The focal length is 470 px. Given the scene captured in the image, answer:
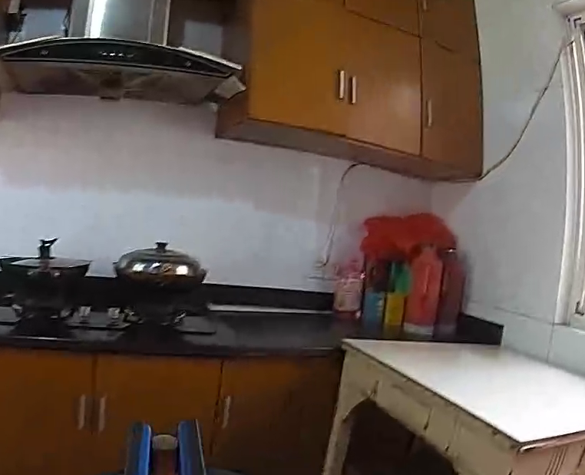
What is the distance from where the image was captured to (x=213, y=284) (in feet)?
6.216

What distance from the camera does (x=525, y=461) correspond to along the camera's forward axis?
30.22 inches

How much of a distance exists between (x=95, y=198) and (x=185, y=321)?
1.991 ft

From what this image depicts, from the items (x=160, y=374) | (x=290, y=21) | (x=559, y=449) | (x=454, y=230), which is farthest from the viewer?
(x=454, y=230)

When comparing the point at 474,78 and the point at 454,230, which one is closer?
the point at 474,78

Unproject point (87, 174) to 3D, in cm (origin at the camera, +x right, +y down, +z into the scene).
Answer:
(-76.7, -26.0, 168.5)

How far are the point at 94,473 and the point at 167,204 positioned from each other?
41.13 inches

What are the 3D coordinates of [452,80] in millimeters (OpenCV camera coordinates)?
(727, -689, 1924)

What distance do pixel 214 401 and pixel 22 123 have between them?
4.146ft

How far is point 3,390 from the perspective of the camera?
1.081m

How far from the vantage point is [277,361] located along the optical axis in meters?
1.411

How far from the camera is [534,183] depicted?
5.665ft

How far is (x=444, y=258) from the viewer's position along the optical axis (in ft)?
6.395

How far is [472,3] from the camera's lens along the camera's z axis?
6.557 feet

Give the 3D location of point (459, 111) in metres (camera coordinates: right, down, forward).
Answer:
(0.748, -0.557, 1.940)

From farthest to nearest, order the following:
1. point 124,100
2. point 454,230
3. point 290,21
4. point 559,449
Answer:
point 454,230 > point 124,100 > point 290,21 > point 559,449

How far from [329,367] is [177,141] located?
1.036m

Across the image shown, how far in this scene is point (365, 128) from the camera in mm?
1739

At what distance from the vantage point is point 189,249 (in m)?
1.849

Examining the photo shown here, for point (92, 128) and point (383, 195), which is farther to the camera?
point (383, 195)

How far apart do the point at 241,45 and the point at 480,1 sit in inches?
49.30

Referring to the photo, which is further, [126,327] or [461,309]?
[461,309]

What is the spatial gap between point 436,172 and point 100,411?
1.695 m
